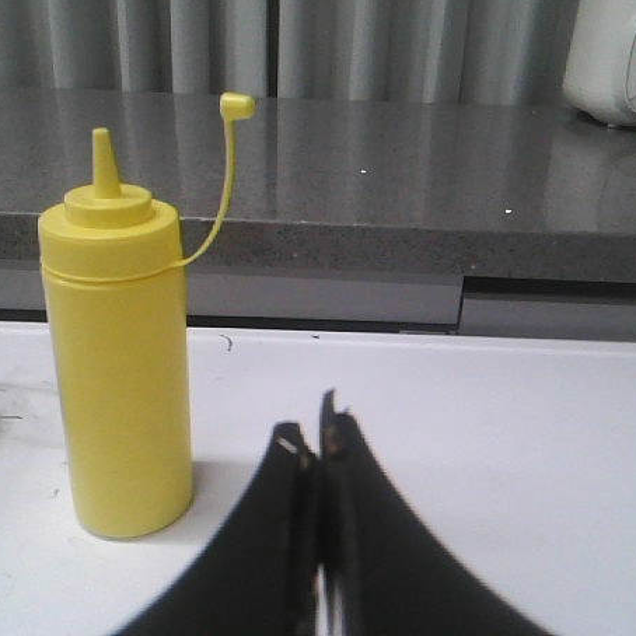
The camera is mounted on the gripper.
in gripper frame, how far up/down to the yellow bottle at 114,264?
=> 24 mm down
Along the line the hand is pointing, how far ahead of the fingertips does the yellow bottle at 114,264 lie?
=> 177 mm
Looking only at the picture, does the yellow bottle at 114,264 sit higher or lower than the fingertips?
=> higher
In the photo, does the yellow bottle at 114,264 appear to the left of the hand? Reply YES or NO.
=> YES
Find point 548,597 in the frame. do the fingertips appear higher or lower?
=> higher
